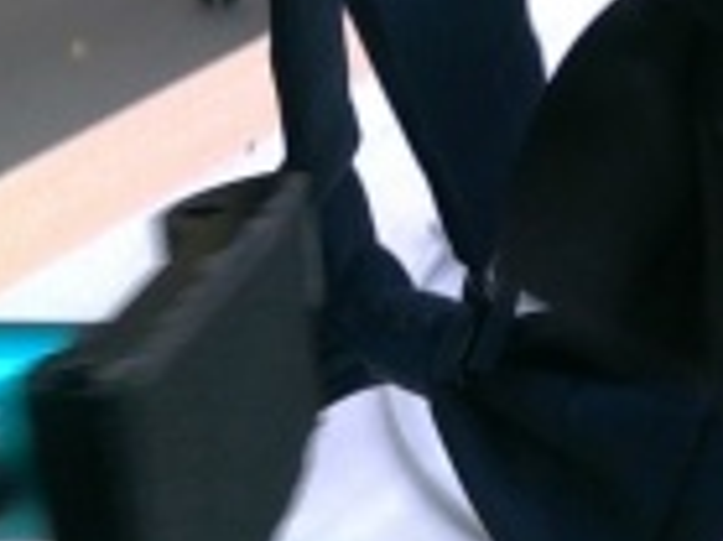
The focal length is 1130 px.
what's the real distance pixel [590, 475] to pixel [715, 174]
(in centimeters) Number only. 7.3
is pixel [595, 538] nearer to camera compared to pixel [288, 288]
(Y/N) N
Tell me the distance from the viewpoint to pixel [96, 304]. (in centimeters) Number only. 34.4
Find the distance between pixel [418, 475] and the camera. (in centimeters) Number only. 28.8
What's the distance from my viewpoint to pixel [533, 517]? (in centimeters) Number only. 17.1
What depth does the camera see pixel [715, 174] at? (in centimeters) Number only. 10.3
